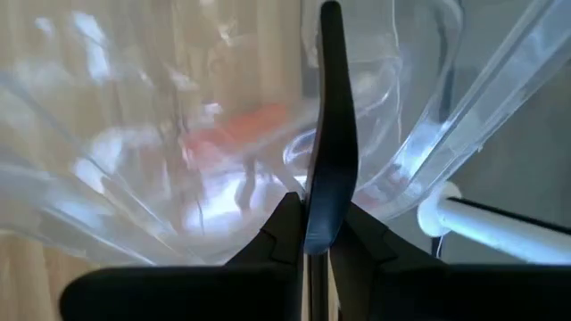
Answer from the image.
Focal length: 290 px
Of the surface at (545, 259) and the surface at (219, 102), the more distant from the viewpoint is the surface at (545, 259).
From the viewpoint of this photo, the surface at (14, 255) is 25 centimetres away.
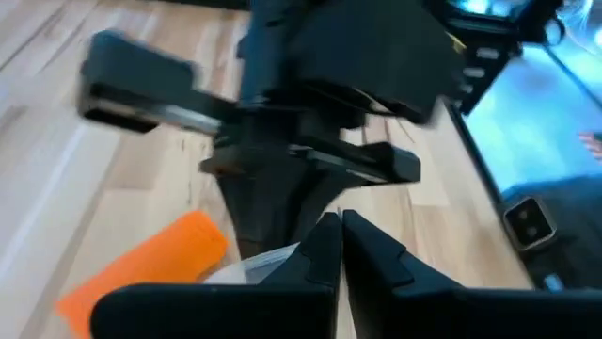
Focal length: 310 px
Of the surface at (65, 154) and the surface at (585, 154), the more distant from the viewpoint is the surface at (585, 154).
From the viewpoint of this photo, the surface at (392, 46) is 12 centimetres away.
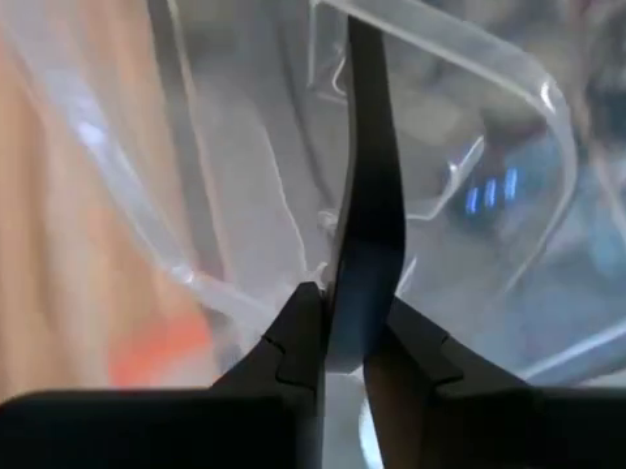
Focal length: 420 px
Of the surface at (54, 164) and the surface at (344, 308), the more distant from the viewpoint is the surface at (54, 164).
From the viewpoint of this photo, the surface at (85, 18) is 48 centimetres away.
